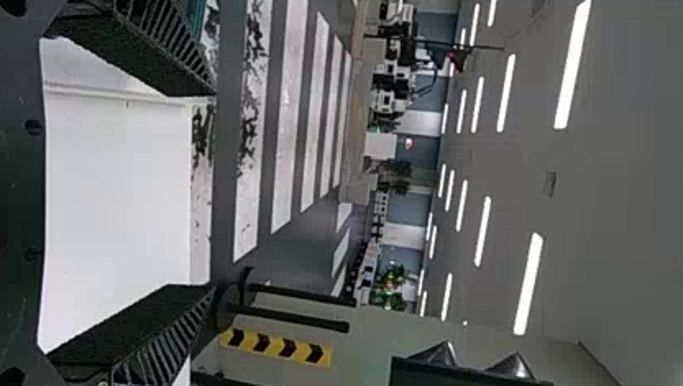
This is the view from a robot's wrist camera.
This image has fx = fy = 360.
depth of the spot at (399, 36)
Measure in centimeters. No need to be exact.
about 803 cm

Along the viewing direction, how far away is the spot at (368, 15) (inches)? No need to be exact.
about 258 in

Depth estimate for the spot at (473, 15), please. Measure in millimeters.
about 10032 mm

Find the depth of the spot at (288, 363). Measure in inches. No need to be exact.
about 97 in

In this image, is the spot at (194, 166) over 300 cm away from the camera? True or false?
false

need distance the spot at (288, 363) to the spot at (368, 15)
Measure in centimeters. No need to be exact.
about 614 cm

